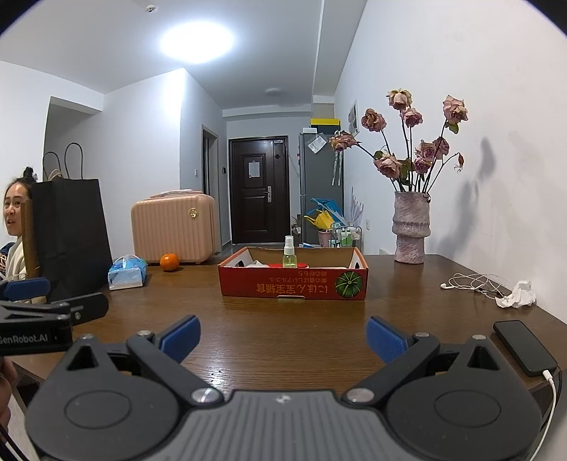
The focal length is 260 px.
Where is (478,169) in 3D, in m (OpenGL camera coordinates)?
(0.631, 0.282, -0.649)

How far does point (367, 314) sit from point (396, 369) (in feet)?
1.491

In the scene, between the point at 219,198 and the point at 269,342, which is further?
the point at 219,198

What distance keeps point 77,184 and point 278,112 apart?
15.638 feet

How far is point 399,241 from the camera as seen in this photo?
856 millimetres

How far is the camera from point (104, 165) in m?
2.868

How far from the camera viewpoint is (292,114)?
15.273 feet

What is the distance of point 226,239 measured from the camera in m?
5.182

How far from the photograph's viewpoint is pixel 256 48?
2391 millimetres

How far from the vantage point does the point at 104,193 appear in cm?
295.4

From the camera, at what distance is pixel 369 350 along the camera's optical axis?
368 mm

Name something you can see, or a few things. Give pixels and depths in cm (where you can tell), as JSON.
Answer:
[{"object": "red cardboard box", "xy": [294, 284], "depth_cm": 56.7}, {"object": "black paper bag", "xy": [71, 234], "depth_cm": 52.5}, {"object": "person", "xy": [14, 220]}, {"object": "small green spray bottle", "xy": [289, 254], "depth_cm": 59.1}, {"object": "orange", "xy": [169, 261], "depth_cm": 79.9}, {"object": "charging phone", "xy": [525, 348]}]

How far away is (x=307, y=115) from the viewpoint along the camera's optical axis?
183.69 inches

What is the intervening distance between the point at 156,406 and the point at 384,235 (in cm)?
187.7

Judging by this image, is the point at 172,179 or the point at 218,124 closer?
the point at 172,179

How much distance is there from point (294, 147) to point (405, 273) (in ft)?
15.552

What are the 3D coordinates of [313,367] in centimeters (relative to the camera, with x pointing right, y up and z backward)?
(4.0, -15.2, -33.9)

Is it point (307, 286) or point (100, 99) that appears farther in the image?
point (100, 99)
